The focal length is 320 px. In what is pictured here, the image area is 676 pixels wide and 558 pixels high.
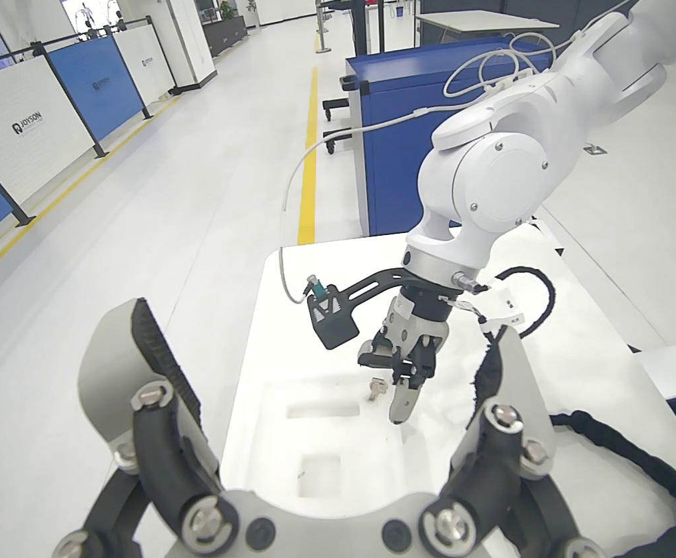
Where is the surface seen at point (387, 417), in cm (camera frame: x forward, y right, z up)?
(38.8, 6.2, -17.4)

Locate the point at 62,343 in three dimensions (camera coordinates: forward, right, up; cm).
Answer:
(149.5, -138.6, -31.9)

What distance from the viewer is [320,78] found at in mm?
4664

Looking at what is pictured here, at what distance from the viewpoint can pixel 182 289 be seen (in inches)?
65.98

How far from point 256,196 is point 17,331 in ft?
5.41

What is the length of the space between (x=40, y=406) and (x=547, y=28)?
323.4cm

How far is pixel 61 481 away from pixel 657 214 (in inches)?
117.70

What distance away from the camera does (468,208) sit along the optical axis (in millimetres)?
254

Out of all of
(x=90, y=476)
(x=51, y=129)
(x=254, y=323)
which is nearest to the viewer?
(x=254, y=323)

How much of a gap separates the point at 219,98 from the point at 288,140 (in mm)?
2611

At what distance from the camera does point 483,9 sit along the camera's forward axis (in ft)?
11.39

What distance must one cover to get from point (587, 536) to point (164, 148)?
4274mm

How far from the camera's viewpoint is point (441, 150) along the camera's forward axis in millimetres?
292

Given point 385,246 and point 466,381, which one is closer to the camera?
point 466,381

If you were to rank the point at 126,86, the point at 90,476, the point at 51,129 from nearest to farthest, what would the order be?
the point at 90,476, the point at 51,129, the point at 126,86

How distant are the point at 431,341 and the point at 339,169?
2367 millimetres

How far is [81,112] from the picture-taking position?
355.9cm

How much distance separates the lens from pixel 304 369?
1.639ft

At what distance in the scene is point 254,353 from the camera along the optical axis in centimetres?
53.8

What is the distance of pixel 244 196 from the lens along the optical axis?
2.38 metres

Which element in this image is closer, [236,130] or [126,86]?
[236,130]

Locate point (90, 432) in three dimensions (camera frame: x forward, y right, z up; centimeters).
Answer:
(111.0, -95.2, -58.3)

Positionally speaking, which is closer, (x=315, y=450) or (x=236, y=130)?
(x=315, y=450)
